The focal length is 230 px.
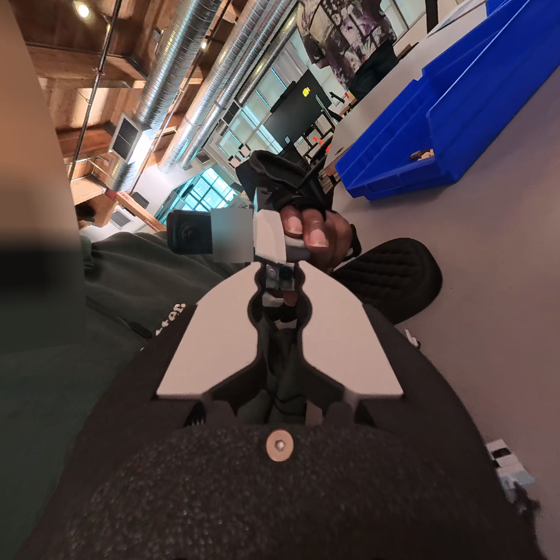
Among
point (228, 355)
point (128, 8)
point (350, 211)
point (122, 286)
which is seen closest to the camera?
point (228, 355)

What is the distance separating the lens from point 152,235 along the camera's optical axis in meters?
0.398

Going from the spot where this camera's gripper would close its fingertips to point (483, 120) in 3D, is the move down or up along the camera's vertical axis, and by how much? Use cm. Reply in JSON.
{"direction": "up", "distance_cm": 19.6}

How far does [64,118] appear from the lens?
10.528ft

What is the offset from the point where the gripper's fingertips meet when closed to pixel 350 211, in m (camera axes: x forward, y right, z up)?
(0.380, 0.156, 0.143)

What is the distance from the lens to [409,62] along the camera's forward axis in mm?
1052

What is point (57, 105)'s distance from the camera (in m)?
2.981

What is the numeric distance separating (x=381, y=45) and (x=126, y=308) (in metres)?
2.582

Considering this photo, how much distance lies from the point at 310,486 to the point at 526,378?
0.557 ft

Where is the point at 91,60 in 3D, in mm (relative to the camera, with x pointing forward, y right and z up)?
(2820, -2267, 2638)

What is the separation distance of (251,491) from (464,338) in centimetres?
19.8

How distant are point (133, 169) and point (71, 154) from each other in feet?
2.780

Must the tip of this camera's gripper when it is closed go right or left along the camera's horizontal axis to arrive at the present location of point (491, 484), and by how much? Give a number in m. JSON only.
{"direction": "right", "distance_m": 0.042}

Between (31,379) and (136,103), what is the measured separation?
5069 millimetres

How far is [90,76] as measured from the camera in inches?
107.76

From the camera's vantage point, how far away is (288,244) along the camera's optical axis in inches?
6.38

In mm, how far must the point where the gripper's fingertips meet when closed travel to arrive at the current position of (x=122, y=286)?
255

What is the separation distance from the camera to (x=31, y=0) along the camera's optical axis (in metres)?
2.151

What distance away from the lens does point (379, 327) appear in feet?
0.275

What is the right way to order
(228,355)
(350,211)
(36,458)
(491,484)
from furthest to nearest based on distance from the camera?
(350,211), (36,458), (228,355), (491,484)

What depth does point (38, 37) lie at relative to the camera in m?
2.401

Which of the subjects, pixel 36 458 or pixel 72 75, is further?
pixel 72 75

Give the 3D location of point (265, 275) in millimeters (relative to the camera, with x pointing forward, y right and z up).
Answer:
(126, -8, 3)

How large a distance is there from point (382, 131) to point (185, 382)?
22.43 inches

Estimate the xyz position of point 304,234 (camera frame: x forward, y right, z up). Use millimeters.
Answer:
(167, 17, 32)

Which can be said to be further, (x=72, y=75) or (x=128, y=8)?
(x=128, y=8)
